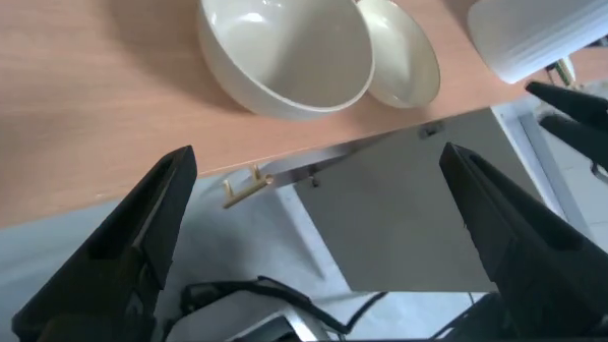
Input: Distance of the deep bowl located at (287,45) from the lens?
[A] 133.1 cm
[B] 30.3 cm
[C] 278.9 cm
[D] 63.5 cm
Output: [B] 30.3 cm
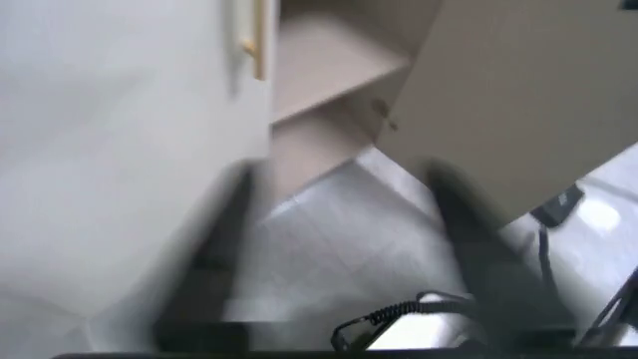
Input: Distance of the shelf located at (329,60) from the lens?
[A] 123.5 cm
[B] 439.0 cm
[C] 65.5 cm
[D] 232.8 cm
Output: [C] 65.5 cm
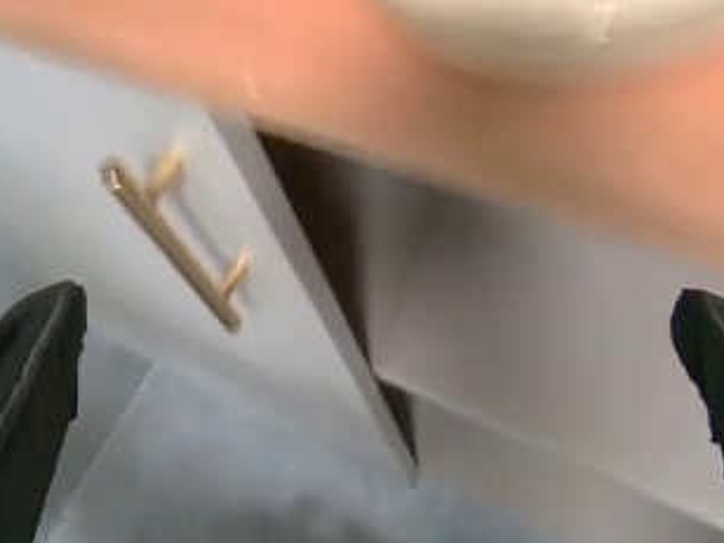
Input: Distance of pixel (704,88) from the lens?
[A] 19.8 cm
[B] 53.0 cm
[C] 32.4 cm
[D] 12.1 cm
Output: [A] 19.8 cm
